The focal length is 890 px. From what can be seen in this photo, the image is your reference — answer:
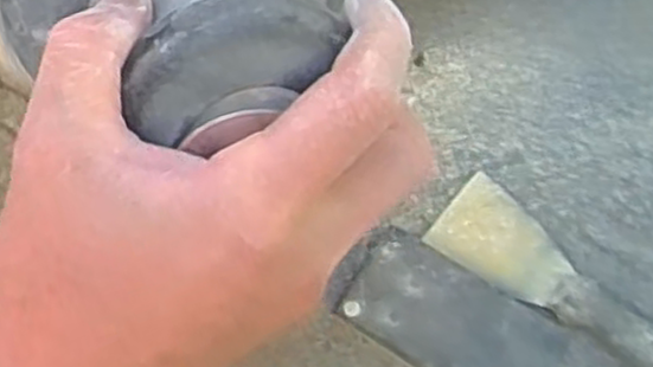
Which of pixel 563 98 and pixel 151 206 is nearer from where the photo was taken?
pixel 151 206

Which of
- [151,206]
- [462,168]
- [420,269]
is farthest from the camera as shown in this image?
[462,168]

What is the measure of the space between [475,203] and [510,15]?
0.156 m

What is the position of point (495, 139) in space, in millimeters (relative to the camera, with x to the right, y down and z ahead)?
(118, -32, 632)

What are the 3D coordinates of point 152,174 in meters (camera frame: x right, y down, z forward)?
(-0.043, -0.002, 0.215)

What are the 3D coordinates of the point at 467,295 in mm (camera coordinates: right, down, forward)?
(86, 69, 563)

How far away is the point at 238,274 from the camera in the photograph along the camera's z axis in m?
0.215

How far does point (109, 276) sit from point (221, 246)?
28mm

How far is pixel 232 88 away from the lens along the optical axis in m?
0.224

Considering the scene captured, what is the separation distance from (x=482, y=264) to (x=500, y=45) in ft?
0.560

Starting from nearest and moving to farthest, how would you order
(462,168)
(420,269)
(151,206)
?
1. (151,206)
2. (420,269)
3. (462,168)

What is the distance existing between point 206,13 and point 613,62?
0.507 metres

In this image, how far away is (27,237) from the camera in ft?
0.701

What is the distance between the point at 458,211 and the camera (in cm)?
60.5

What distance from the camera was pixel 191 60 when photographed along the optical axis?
21.8cm

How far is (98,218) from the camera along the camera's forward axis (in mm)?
211

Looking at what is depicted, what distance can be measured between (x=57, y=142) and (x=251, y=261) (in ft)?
0.182

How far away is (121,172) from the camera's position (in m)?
0.215

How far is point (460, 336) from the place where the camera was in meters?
0.552

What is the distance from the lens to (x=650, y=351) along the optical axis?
22.04 inches

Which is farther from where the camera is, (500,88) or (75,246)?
(500,88)

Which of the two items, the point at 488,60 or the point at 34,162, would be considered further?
the point at 488,60
